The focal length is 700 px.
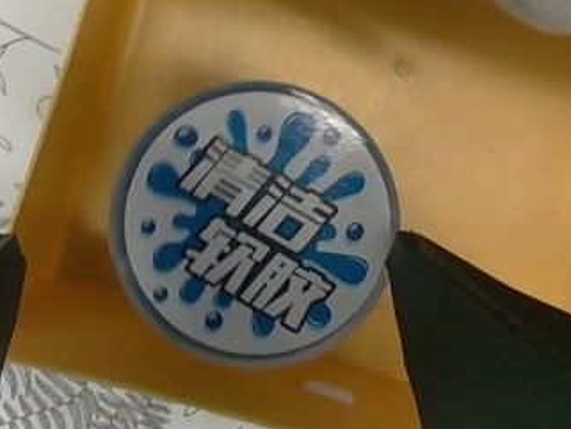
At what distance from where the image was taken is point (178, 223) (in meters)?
0.15

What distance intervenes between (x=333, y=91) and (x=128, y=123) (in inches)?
2.62

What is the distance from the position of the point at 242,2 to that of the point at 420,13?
5.6 centimetres

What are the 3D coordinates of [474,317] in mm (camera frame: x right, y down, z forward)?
(28, 15, 108)

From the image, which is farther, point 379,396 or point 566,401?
point 379,396

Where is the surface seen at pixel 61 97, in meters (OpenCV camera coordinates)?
(-0.054, -0.028, 0.162)

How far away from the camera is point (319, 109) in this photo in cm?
14.8

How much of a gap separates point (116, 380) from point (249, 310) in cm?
3.9

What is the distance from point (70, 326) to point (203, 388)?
43 mm

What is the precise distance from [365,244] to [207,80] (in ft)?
0.30

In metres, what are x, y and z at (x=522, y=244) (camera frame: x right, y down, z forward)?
(0.075, 0.009, 0.235)

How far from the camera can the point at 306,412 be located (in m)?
0.18

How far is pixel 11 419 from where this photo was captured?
0.23m

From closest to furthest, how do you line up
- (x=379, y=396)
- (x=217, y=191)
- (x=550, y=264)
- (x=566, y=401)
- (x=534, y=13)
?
(x=566, y=401) < (x=534, y=13) < (x=217, y=191) < (x=379, y=396) < (x=550, y=264)

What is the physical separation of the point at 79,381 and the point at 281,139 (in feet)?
0.42

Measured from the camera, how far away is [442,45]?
8.85 inches

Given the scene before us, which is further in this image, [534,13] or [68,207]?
[68,207]

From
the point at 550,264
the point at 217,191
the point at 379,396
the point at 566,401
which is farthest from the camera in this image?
the point at 550,264

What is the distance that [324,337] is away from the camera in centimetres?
15.8

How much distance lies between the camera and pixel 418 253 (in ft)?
0.45

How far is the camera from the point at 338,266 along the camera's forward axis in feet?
0.51

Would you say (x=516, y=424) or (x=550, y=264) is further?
(x=550, y=264)

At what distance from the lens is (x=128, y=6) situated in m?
0.21
